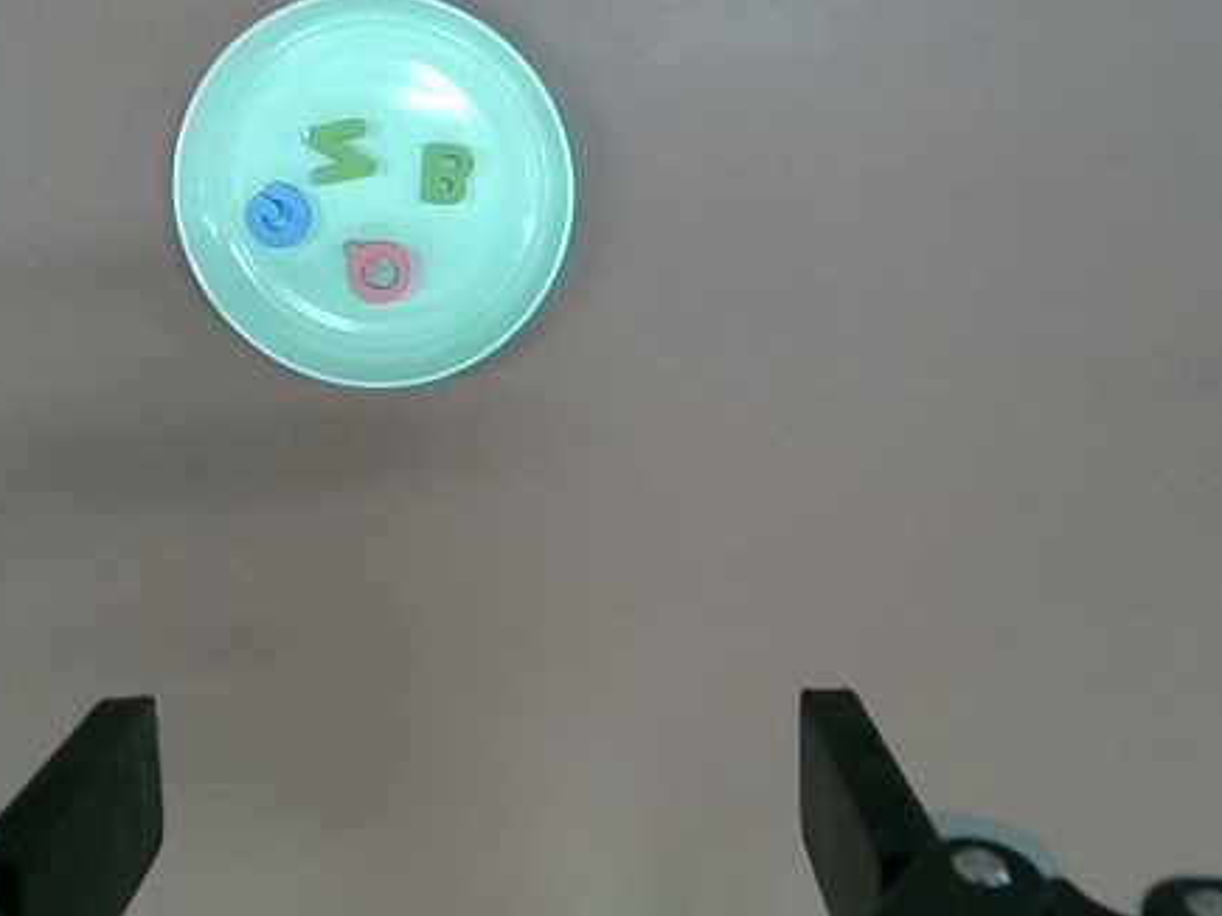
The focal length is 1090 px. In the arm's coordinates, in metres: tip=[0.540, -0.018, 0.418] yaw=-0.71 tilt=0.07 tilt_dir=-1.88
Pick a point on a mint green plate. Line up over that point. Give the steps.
Mint green plate: at (372, 186)
Where the gripper would land: (501, 292)
Gap right in the image ≈ -0.065 m
Gap up in the image ≈ 0.056 m
Image right, in the arm's axes = (cos(yaw), sin(yaw)) = (cos(-0.71), sin(-0.71)) = (0.758, -0.652)
Image up, in the arm's axes = (-sin(yaw), cos(yaw)) = (0.652, 0.758)
Move = gap right · image right + gap up · image up = -0.065 · (0.758, -0.652) + 0.056 · (0.652, 0.758) = (-0.013, 0.085) m
Goal = tip + move = (0.540, -0.018) + (-0.013, 0.085) = (0.527, 0.067) m
Length of the move = √((-0.013)² + 0.085²) = 0.086 m
Lined up before the move (within 0.02 m)? 0.086 ≥ 0.02, so no
